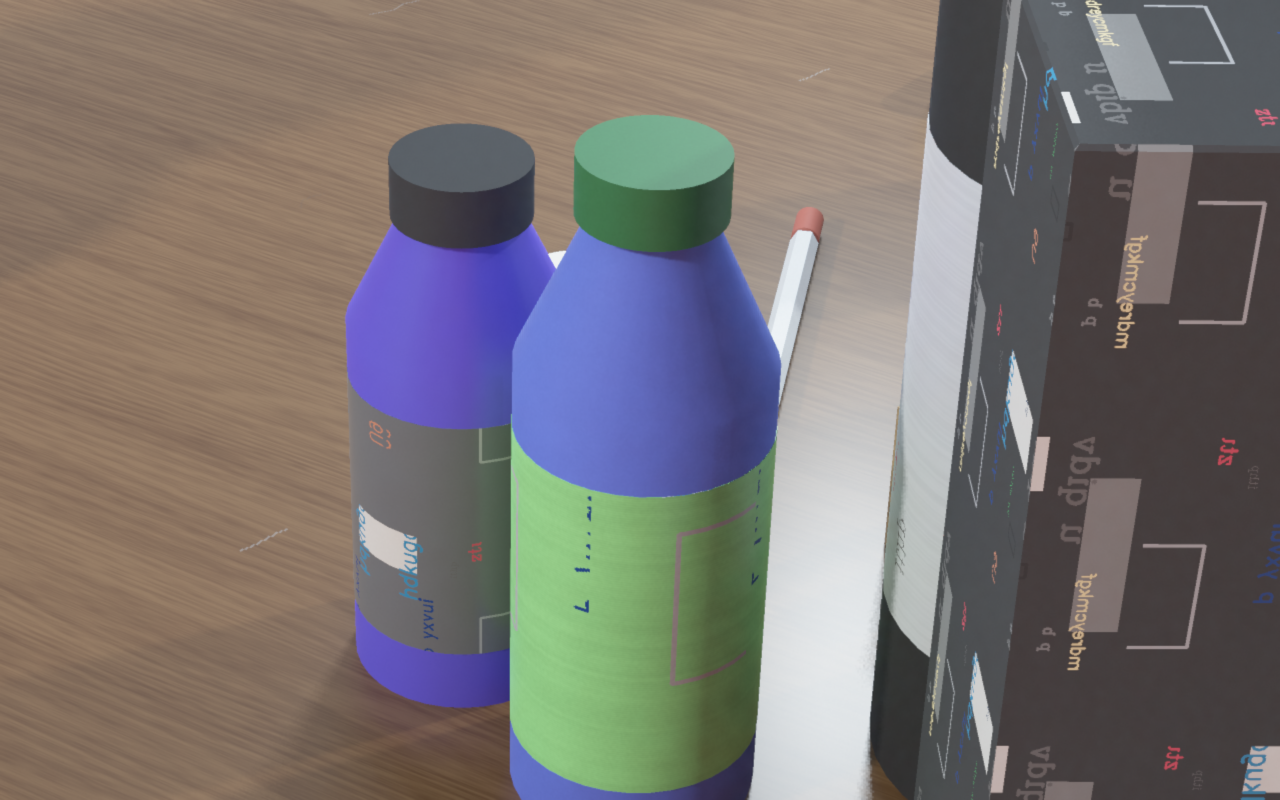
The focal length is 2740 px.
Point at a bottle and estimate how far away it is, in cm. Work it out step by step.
Location: (641, 484)
Endpoints: (511, 456), (774, 460)
Apparent span = √((774 − 511)² + (460 − 456)²) = 263 px
True span ≈ 5.2 cm
Depth = focal length × true span ÷ apparent span = 2740 × 5.2 ÷ 263 = 54.2 cm
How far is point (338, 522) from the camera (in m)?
0.665
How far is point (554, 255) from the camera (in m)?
0.739
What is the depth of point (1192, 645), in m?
0.453
